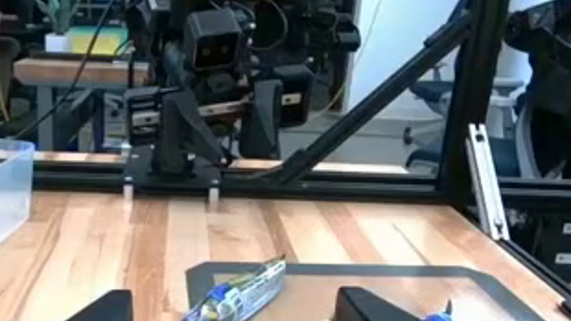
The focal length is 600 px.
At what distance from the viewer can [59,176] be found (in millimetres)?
741

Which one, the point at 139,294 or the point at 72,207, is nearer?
the point at 139,294

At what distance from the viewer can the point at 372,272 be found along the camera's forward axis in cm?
59.4

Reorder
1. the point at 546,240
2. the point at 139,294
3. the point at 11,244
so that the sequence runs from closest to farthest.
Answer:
the point at 139,294 → the point at 11,244 → the point at 546,240

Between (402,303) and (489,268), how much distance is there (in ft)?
0.457

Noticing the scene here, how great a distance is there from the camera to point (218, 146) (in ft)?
1.736

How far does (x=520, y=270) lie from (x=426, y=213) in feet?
0.526

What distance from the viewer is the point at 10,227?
0.581 meters

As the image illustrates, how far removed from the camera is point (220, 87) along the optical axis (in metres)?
0.587

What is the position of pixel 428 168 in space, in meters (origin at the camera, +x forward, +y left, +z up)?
(0.921, -0.203, -0.015)

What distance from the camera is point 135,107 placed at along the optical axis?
22.07 inches

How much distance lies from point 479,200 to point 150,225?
0.390 m

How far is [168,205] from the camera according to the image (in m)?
0.712

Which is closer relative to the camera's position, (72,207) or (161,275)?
(161,275)

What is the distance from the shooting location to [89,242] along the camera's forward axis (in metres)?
0.585

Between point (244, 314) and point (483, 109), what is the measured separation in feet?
1.497

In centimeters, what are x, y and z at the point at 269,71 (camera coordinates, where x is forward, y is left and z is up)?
(61.1, 1.8, 8.8)

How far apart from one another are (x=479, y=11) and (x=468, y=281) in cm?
32.9

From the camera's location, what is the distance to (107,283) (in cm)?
50.6

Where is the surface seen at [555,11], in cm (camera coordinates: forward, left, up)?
(87.9, -35.0, 19.3)

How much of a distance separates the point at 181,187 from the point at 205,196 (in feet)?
0.113

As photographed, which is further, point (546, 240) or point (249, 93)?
point (546, 240)

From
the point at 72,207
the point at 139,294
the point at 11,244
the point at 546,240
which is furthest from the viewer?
the point at 546,240
